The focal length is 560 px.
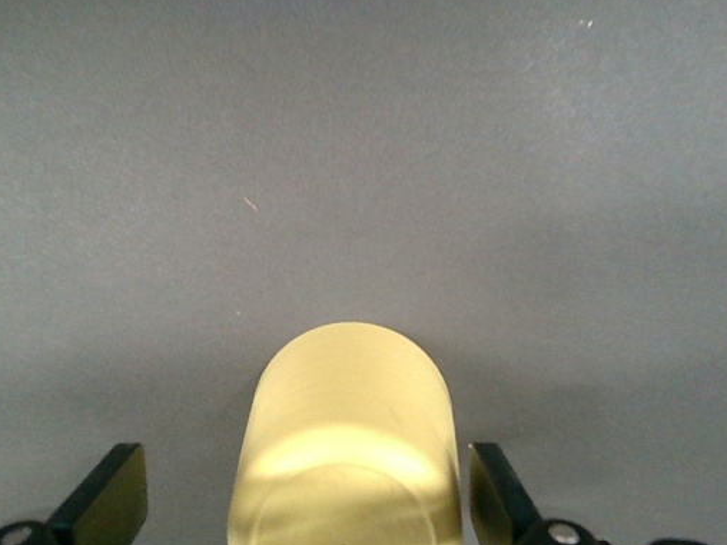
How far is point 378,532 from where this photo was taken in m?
0.129

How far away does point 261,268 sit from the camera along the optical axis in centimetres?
20.6

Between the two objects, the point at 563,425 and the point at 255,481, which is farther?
the point at 563,425

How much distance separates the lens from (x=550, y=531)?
0.354 feet

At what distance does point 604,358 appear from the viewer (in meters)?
0.213

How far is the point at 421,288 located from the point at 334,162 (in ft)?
0.186

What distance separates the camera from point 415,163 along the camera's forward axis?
20.4cm

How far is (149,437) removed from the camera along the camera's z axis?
0.211 meters

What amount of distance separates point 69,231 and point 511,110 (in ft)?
0.557

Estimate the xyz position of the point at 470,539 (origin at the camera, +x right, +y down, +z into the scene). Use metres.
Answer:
(0.042, 0.105, 0.219)

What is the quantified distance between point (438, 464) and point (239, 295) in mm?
104

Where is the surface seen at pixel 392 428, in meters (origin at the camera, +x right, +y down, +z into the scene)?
(0.007, 0.038, 0.136)

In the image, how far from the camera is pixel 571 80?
0.202 meters

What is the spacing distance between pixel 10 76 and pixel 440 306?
181 mm

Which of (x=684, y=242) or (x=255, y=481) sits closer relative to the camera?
(x=255, y=481)

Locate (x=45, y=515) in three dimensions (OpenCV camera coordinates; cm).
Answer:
(-12.7, 9.7, 21.3)

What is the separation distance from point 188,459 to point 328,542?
103mm

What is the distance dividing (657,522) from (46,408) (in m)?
0.242

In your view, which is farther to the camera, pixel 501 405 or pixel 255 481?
pixel 501 405

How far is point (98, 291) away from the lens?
20.4cm

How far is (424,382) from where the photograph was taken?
18.0cm
